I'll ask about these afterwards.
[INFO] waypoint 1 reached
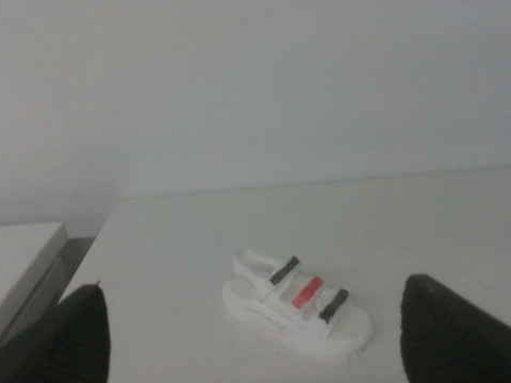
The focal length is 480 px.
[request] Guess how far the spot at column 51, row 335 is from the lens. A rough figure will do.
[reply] 3 inches
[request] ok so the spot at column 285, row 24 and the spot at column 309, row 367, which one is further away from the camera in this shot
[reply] the spot at column 285, row 24
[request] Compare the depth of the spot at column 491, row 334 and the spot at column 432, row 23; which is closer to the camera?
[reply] the spot at column 491, row 334
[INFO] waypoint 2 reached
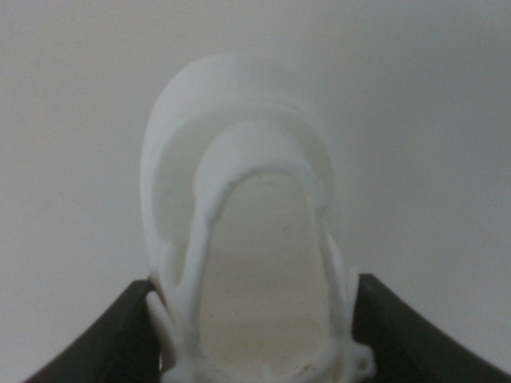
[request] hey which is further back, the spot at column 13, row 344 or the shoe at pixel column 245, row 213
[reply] the spot at column 13, row 344
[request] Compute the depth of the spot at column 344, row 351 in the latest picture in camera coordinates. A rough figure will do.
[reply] 5 inches
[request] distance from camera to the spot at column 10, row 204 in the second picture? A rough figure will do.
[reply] 7 inches
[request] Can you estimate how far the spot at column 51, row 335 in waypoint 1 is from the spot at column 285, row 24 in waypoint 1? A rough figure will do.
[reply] 21 inches
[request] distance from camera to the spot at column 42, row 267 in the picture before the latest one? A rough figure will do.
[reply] 22 inches
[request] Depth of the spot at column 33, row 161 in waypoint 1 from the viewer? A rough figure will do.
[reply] 25 inches
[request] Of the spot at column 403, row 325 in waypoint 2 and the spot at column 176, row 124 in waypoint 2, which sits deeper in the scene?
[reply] the spot at column 176, row 124 in waypoint 2
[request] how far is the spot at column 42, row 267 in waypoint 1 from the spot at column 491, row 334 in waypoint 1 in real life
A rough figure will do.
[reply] 22 inches
